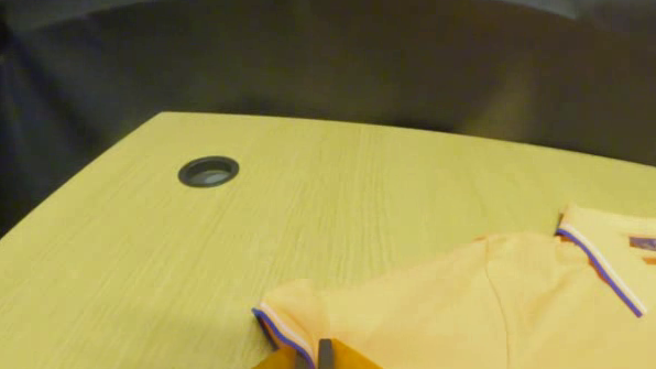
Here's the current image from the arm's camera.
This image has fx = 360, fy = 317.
From the camera, how far is the striped collar at 607,263? Answer in cm. Answer in a sentence. -> I'd say 19.6 cm.
Give the depth of the pale wooden table at 137,270 relative to the camera. Answer in cm. Tell me briefly. -> About 18.5 cm from the camera.
The striped collar at 607,263 from the pale wooden table at 137,270, distance? Answer in cm. Tell me briefly. -> roughly 32.5 cm
The surface at 89,315: more than 10 cm from the lens or not? -> Yes
Please tell me the depth of the surface at 479,257 as seen from the camera. Answer in cm. Tell me briefly. -> Close to 21.5 cm.
Estimate the camera's range to the surface at 405,120. Answer in cm. Tell me briefly. -> Around 39.7 cm.
